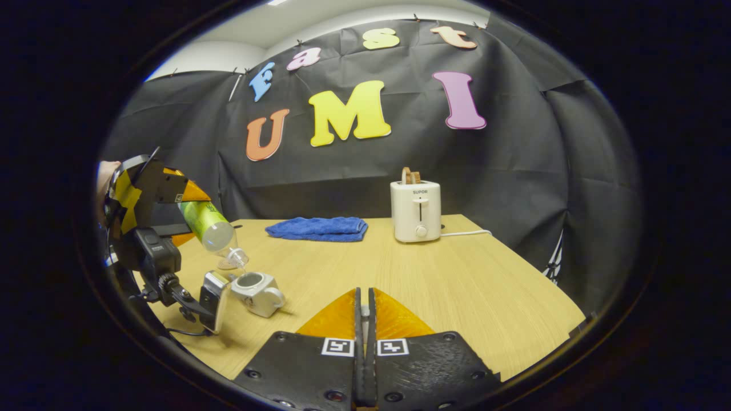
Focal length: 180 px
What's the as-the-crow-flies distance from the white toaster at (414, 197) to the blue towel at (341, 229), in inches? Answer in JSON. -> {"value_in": 9.8}
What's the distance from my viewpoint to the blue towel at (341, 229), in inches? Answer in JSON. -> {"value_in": 21.4}
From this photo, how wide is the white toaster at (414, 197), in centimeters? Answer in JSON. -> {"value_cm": 12.4}
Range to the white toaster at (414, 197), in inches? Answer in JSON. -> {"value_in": 16.6}
